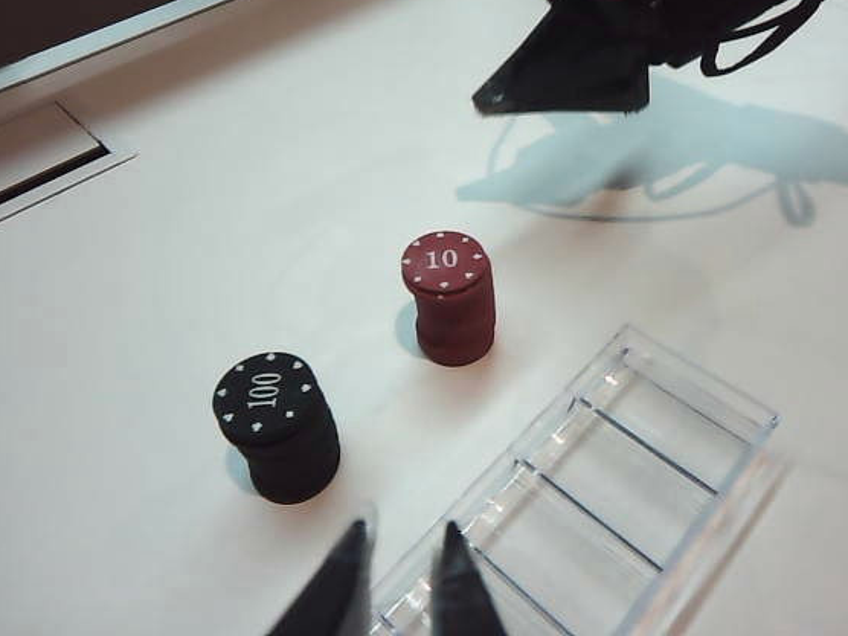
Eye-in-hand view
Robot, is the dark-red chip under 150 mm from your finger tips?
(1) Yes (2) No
2
